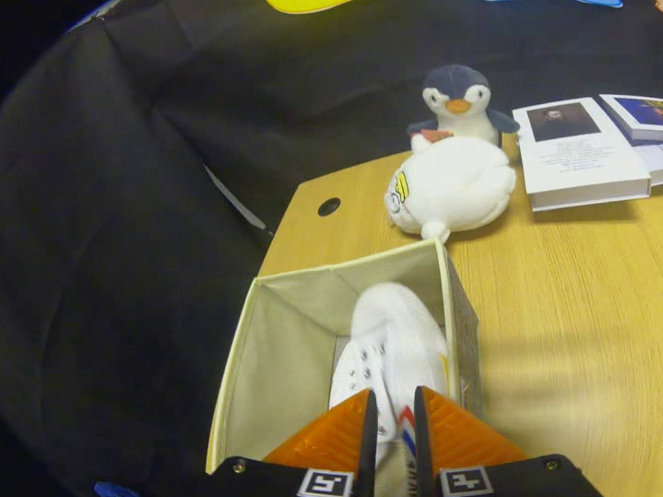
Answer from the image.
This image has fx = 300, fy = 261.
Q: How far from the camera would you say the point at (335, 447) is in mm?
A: About 82mm
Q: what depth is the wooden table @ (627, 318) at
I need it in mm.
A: About 202mm
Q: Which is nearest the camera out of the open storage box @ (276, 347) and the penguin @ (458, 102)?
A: The open storage box
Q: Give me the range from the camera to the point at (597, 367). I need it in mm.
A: About 196mm
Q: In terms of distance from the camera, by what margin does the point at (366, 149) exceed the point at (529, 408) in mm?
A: About 562mm
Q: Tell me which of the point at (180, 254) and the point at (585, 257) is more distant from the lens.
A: The point at (180, 254)
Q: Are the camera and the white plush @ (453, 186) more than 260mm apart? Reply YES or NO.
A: YES
